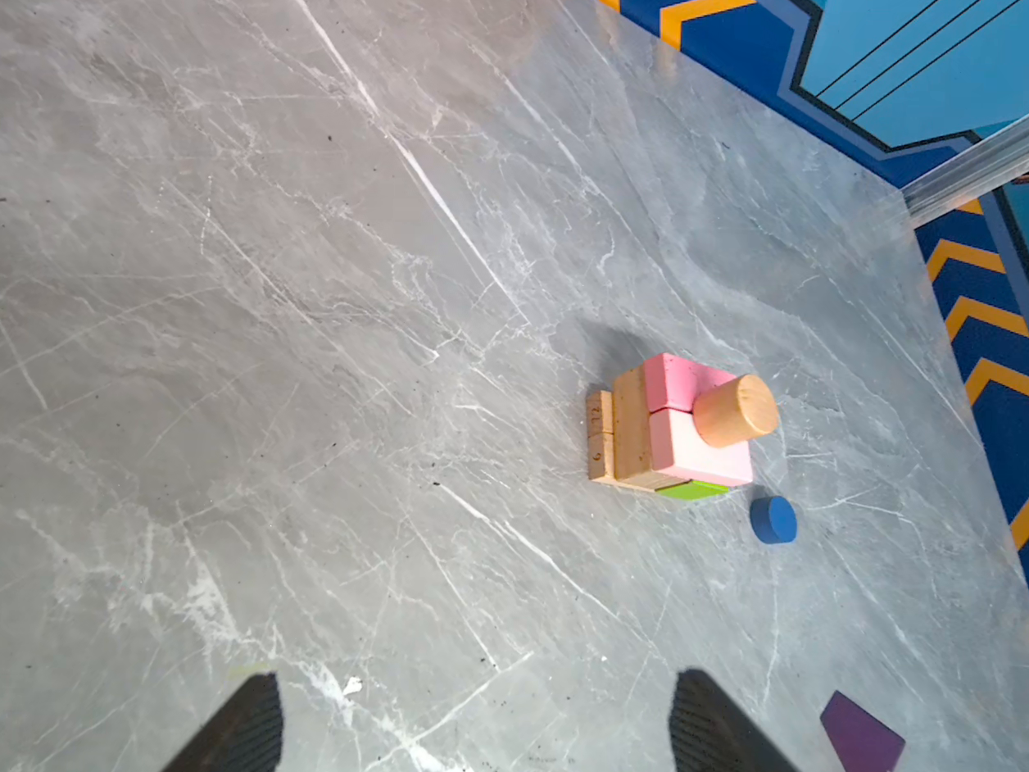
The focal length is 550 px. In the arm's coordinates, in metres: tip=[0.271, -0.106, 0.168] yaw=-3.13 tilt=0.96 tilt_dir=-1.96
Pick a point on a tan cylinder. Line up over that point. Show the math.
Tan cylinder: pixel (736, 410)
Where the gripper would land: (282, 665)
Offset right in the image ~ 0.185 m
Offset up in the image ~ 0.105 m
Image right, in the arm's axes = (cos(yaw), sin(yaw)) = (cos(-3.13), sin(-3.13)) = (-1.000, -0.012)
Image up, in the arm's axes = (-sin(yaw), cos(yaw)) = (0.012, -1.000)
Move = offset right * image right + offset up * image up = 0.185 * (-1.000, -0.012) + 0.105 * (0.012, -1.000) = (-0.184, -0.107) m
Target = tip + move = (0.271, -0.106) + (-0.184, -0.107) = (0.087, -0.213) m
Distance to move = sqrt((-0.184)**2 + (-0.107)**2) = 0.213 m
Lined up before the move (within 0.02 m)? 0.213 >= 0.02, so no
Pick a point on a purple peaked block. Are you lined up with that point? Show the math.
Purple peaked block: pixel (868, 745)
Where the gripper would land: (282, 665)
Offset right in the image ~ 0.360 m
Offset up in the image ~ -0.053 m
Image right, in the arm's axes = (cos(yaw), sin(yaw)) = (cos(-3.13), sin(-3.13)) = (-1.000, -0.012)
Image up, in the arm's axes = (-sin(yaw), cos(yaw)) = (0.012, -1.000)
Move = offset right * image right + offset up * image up = 0.360 * (-1.000, -0.012) + (-0.053) * (0.012, -1.000) = (-0.361, 0.049) m
Target = tip + move = (0.271, -0.106) + (-0.361, 0.049) = (-0.090, -0.057) m
Distance to move = sqrt((-0.361)**2 + 0.049**2) = 0.364 m
Lined up (within 0.02 m)? 0.364 >= 0.02, so no
